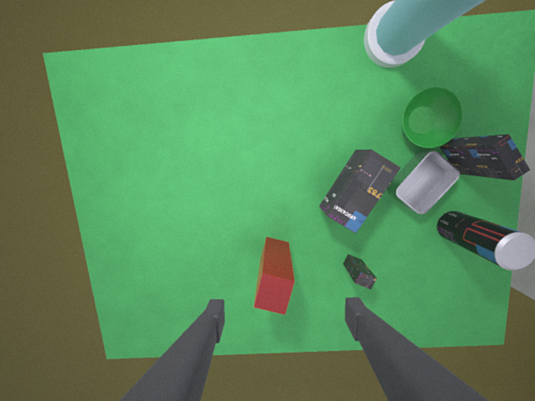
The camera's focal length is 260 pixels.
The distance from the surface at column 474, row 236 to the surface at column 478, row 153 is 4.7 in.
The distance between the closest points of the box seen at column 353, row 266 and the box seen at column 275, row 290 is 4.3 in.
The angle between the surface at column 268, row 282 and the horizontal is 0 degrees.
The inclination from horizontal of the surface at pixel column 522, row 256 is 0 degrees.
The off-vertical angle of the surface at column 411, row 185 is 90 degrees.
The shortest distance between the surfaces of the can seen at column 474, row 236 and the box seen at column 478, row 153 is 2.6 in.
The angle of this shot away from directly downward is 11 degrees.
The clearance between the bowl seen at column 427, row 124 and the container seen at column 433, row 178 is 0.2 in.
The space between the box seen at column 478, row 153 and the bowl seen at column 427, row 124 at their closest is 0.4 in.
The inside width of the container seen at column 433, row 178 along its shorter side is 2.4 in.
